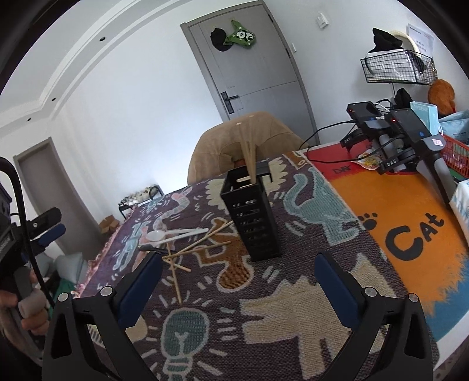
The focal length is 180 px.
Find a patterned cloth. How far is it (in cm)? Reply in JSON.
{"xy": [246, 320], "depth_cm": 18.2}
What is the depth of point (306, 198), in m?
0.339
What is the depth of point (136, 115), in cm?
159.5
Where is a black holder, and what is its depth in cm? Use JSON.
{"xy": [246, 201], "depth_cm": 20.8}
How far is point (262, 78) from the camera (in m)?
1.411
